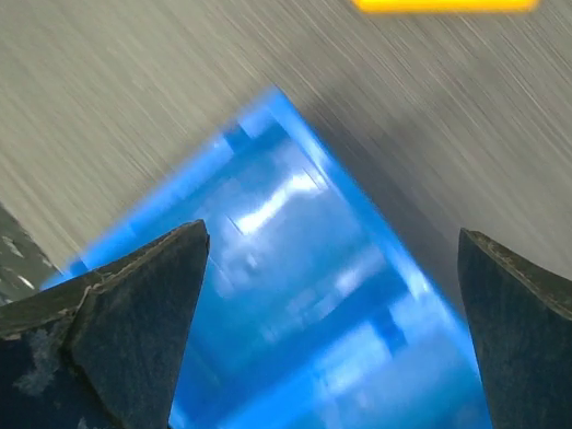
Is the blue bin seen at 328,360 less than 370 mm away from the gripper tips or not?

yes

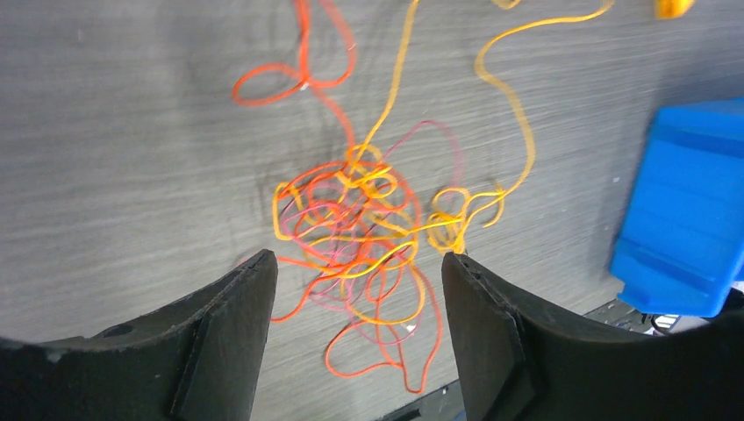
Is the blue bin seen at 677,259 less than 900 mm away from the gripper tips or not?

yes

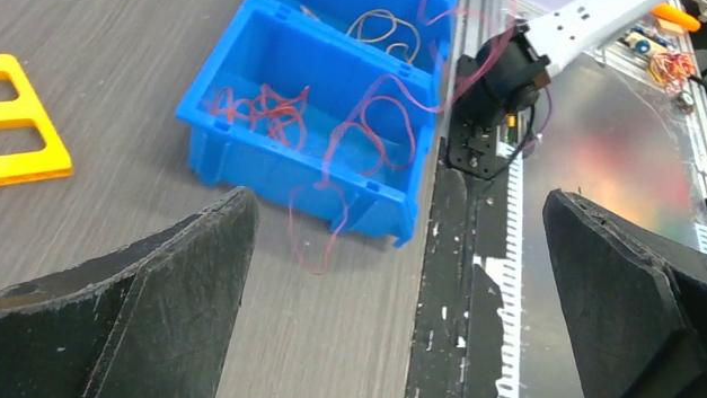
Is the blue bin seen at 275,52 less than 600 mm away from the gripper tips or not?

yes

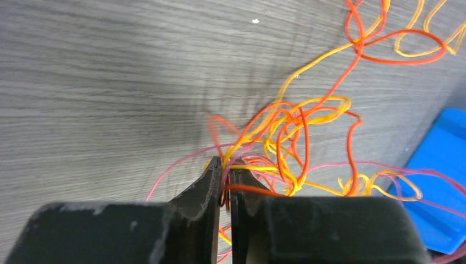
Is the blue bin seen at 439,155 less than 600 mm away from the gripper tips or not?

yes

